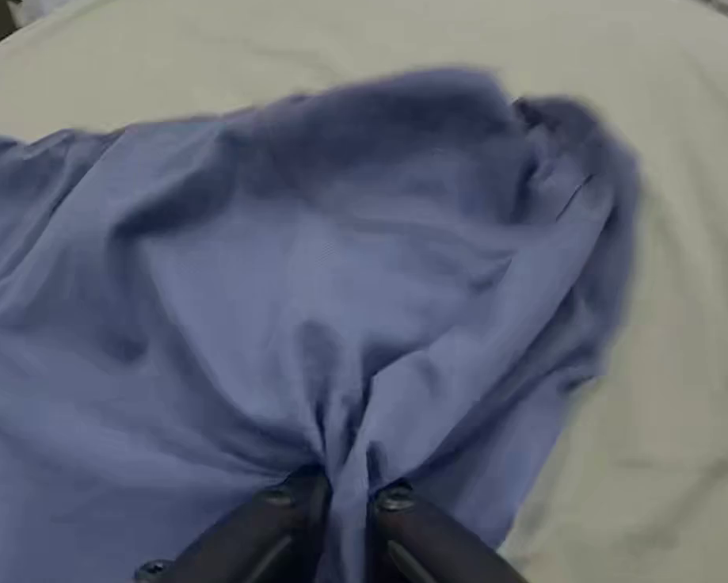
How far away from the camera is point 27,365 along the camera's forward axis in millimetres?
148

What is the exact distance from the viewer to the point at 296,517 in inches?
3.22

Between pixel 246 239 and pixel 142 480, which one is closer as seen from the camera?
pixel 142 480

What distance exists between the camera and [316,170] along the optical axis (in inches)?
7.46

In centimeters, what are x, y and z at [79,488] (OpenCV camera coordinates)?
(-9.7, 6.9, 12.6)

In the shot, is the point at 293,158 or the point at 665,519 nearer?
the point at 665,519

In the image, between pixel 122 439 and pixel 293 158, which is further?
pixel 293 158

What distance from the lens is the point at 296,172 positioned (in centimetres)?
18.9

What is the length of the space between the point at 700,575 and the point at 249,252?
0.702 feet

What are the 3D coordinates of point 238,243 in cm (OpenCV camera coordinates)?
(-5.0, -1.9, 17.4)

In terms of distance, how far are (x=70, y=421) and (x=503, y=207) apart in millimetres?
190

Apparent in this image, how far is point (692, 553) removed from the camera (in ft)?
0.39

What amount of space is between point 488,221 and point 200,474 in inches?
5.68

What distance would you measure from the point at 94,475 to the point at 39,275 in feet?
0.29

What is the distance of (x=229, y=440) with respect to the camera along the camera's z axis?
0.13m

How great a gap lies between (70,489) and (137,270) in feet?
0.28

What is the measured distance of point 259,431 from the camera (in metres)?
0.13

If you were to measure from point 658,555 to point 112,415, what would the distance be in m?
0.20

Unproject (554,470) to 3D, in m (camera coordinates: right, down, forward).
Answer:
(0.066, 0.062, 0.140)

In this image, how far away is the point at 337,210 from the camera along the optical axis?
7.31 inches

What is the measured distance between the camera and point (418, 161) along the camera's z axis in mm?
192
